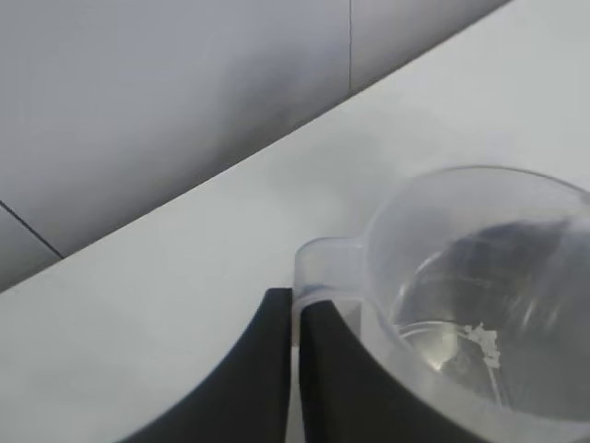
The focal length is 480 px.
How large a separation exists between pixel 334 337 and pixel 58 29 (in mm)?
344

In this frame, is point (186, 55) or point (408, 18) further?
point (408, 18)

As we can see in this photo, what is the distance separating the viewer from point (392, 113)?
0.507 metres

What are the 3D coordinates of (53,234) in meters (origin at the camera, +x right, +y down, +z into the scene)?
(-0.264, 0.029, 0.504)

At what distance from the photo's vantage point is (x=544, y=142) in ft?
1.518

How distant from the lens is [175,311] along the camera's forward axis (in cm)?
40.1

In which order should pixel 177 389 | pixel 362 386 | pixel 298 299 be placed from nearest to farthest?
pixel 362 386
pixel 298 299
pixel 177 389

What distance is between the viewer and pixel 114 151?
1.522 ft

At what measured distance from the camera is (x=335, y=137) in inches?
19.68

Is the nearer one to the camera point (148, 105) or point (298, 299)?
point (298, 299)

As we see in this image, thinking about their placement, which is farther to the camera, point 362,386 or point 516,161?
point 516,161

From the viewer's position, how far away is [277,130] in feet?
1.928

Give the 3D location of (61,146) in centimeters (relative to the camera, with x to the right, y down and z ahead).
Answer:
(-21.4, -5.4, 42.3)

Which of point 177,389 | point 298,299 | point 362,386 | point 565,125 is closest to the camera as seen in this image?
point 362,386

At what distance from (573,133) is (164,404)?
1.457ft

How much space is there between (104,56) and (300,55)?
210 mm

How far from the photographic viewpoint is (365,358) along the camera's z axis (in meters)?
0.084

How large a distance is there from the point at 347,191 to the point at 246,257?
118mm

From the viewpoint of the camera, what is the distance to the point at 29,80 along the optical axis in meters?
0.359

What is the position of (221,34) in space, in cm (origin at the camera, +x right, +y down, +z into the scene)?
(-7.2, -15.7, 42.9)

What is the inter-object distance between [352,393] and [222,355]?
12.86 inches

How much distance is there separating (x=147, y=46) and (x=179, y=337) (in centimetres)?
24.2

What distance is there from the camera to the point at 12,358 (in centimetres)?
37.7
